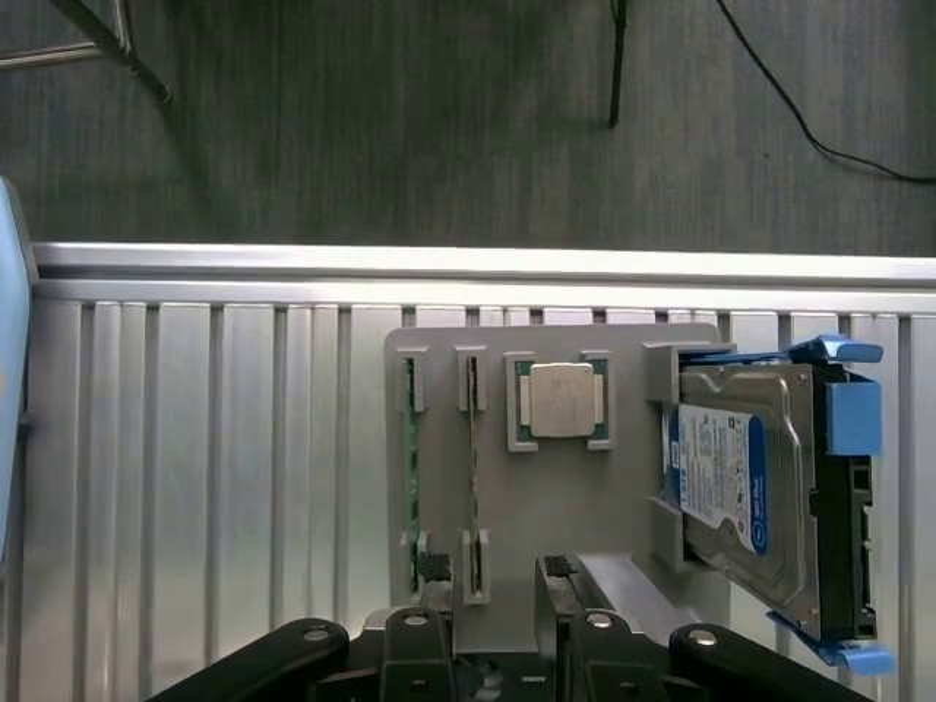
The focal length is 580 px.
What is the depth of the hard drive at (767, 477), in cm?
23.8
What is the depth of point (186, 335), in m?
0.354
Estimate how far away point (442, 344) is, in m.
0.353
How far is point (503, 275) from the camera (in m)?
0.365
